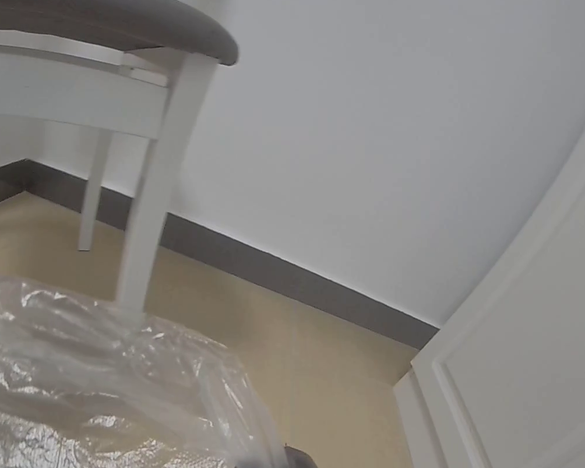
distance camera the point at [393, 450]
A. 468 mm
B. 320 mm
A.
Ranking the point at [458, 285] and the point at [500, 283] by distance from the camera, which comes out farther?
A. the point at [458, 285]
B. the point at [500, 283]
A.
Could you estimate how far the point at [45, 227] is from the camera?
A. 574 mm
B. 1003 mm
A.
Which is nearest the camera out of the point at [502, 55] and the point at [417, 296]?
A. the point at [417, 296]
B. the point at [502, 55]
B.
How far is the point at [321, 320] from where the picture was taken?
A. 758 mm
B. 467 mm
A.
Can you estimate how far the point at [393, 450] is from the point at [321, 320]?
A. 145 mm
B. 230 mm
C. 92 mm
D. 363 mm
D.
